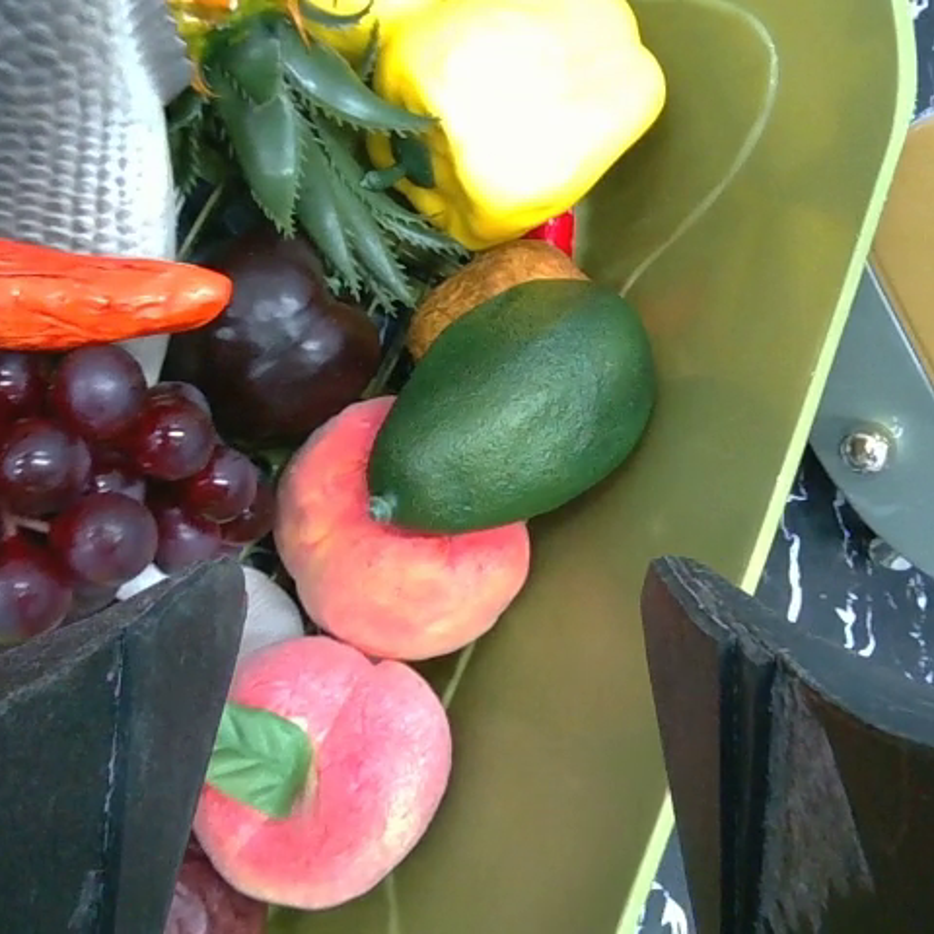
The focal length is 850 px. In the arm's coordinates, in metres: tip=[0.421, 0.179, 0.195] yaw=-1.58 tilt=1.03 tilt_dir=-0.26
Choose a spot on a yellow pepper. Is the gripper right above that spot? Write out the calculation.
Yellow pepper: at (518, 98)
Going straight down, the gripper lands at: (327, 569)
Gap right in the image ≈ 0.050 m
Gap up in the image ≈ 0.135 m
Image right, in the arm's axes = (cos(yaw), sin(yaw)) = (cos(-1.58), sin(-1.58)) = (-0.009, -1.000)
Image up, in the arm's axes = (-sin(yaw), cos(yaw)) = (1.000, -0.009)
Move = gap right × image right + gap up × image up = 0.050 × (-0.009, -1.000) + 0.135 × (1.000, -0.009) = (0.135, -0.051) m
Goal = tip + move = (0.421, 0.179) + (0.135, -0.051) = (0.556, 0.128) m
Distance to move = √(0.135² + (-0.051)²) = 0.144 m
Lined up (within 0.02 m)? 0.144 ≥ 0.02, so no
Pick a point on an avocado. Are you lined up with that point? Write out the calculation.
Avocado: at (518, 399)
Going straight down, the gripper lands at: (327, 569)
Gap right in the image ≈ 0.037 m
Gap up in the image ≈ 0.041 m
Image right, in the arm's axes = (cos(yaw), sin(yaw)) = (cos(-1.58), sin(-1.58)) = (-0.009, -1.000)
Image up, in the arm's axes = (-sin(yaw), cos(yaw)) = (1.000, -0.009)
Move = gap right × image right + gap up × image up = 0.037 × (-0.009, -1.000) + 0.041 × (1.000, -0.009) = (0.041, -0.037) m
Goal = tip + move = (0.421, 0.179) + (0.041, -0.037) = (0.462, 0.142) m
Distance to move = √(0.041² + (-0.037)²) = 0.055 m
Lined up (within 0.02 m)? 0.055 ≥ 0.02, so no
